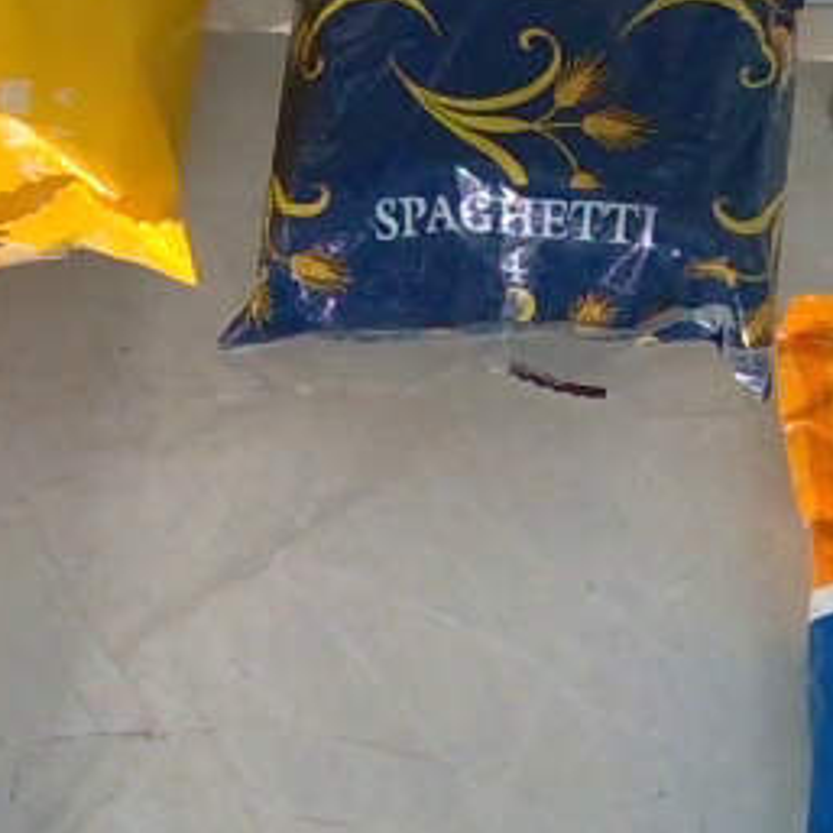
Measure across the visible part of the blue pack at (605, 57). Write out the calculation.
Real size ≈ 7.2 cm
Opposite edges: (293, 31), (790, 73)
Size in the image = √((790 − 293)² + (73 − 31)²) = 499 px
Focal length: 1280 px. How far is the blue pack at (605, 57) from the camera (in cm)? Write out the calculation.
Depth = focal length × real size ÷ size in the image = 1280 × 7.2 ÷ 499 = 18.5 cm
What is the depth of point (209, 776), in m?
0.261
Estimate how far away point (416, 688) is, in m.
0.258
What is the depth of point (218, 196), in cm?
28.4
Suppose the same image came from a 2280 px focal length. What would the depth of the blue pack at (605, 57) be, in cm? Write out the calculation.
Depth = focal length × real size ÷ size in the image = 2280 × 7.2 ÷ 499 = 32.9 cm
